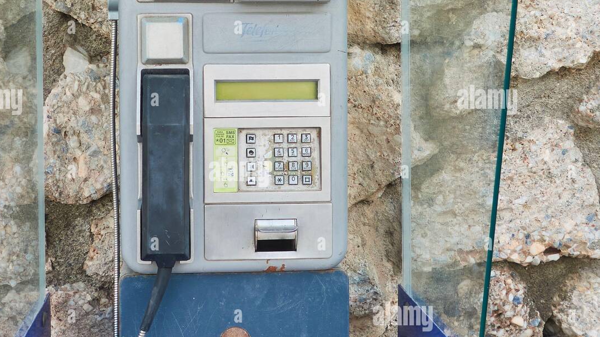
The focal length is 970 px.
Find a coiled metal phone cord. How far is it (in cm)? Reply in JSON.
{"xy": [161, 263], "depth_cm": 107.9}
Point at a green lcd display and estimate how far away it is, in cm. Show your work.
Position in the image: (266, 90)
Edges: (216, 90), (318, 90)
Size in the image = 318 - 216 = 102 px
Actual size ~ 11.4 cm
Distance from the camera = focal length * actual size / size in the image = 970 * 11.4 / 102 = 108.4 cm
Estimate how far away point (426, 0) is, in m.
1.21
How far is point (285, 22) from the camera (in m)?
1.09
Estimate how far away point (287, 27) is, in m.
1.09
